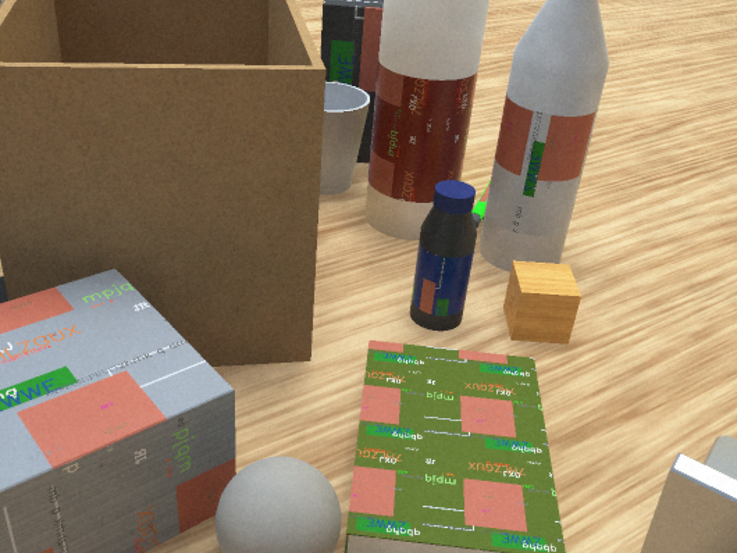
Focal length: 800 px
What's the depth of the ball seen at x=278, y=521 in this frame in centimetres? Number only.
Answer:
39.2
What's the depth of the point at x=594, y=35 in this frame in centimetres? Number only.
Answer:
61.9
What's the depth of the book seen at x=454, y=466 in this frame in centimetres? Number only.
Answer:
48.4
What's the depth of the point at x=9, y=311 in this frame in centimetres? Number only.
Answer:
46.4
What's the depth of the point at x=702, y=321 in this frame in centimetres? Number only.
Answer:
67.7
What's the depth of the bottle seen at x=444, y=257 in this frame in centimetres? Number only.
Answer:
59.9
Work out how far the cube seen at x=541, y=302 is from the camera's viewpoint. Measure in centimetres. Number only.
Answer:
61.3
